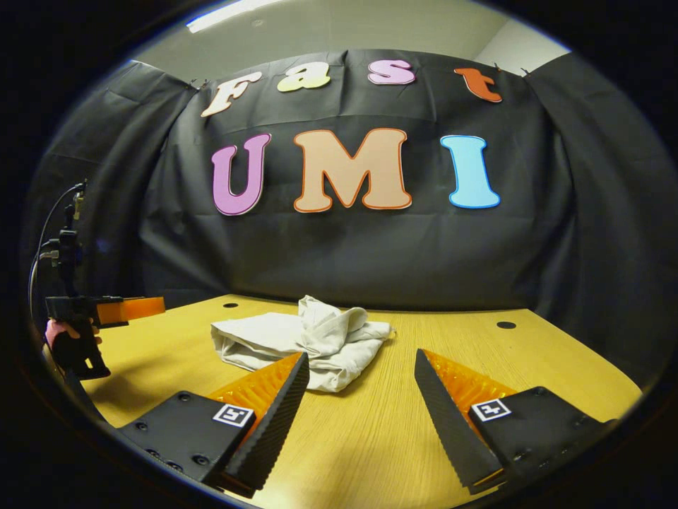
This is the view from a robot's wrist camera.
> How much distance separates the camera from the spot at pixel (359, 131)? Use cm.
64.0 cm
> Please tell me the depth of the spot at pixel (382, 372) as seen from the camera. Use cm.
32.9 cm
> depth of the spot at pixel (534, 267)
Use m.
0.516 m
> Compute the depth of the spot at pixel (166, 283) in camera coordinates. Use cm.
84.9 cm
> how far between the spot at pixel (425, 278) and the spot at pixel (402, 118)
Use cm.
61.0 cm
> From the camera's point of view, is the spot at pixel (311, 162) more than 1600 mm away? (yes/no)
no
